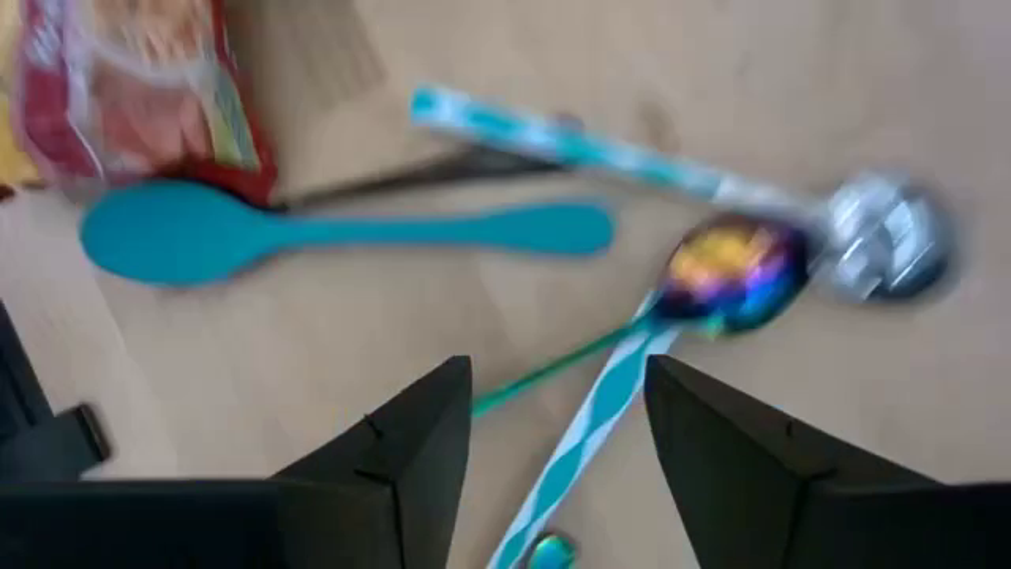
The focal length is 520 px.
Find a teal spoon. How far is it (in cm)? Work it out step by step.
Pixel: (318, 237)
Endpoints: (81, 233), (613, 233)
Span in pixels = 613 − 81 = 532 px
Real span ≈ 17.6 cm
Depth = focal length × real span ÷ span in pixels = 520 × 17.6 ÷ 532 = 17.2 cm
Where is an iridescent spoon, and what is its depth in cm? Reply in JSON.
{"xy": [735, 269], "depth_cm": 15.2}
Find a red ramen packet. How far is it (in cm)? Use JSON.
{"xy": [144, 86], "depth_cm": 15.7}
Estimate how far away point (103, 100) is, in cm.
15.7
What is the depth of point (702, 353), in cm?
16.2
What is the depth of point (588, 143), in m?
0.162
